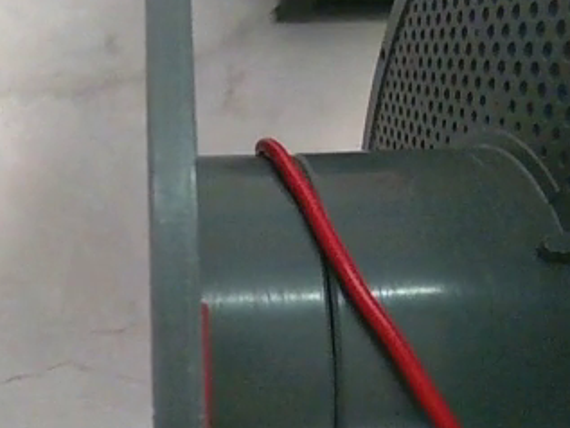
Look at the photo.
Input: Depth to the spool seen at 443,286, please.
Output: 11.6 centimeters
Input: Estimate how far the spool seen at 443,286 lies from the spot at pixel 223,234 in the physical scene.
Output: 3.6 centimeters
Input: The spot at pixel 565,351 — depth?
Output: 11.4 centimeters
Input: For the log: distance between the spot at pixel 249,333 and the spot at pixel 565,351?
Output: 4.9 centimeters
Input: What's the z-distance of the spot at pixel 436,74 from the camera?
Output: 16.7 centimeters
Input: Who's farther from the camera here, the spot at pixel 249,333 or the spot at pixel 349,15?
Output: the spot at pixel 349,15
